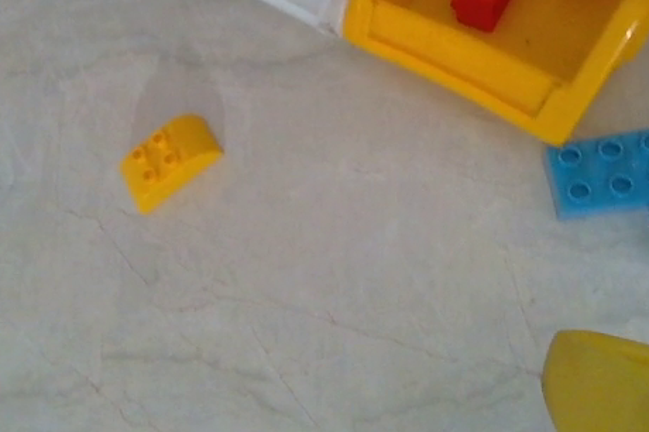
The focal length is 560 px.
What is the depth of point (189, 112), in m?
0.35
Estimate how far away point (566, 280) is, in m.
0.25
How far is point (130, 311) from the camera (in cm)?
33.0
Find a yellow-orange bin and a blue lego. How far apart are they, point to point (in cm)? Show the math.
Yellow-orange bin: pixel (535, 71), depth ≈ 23.6 cm
Blue lego: pixel (645, 167), depth ≈ 23.2 cm
Gap across the image ≈ 6.1 cm
Depth gap = 23.6 - 23.2 = 0.4 cm
Total distance = √(gap across the image² + depth gap²) = √(6.1² + 0.4²) = 6.1 cm
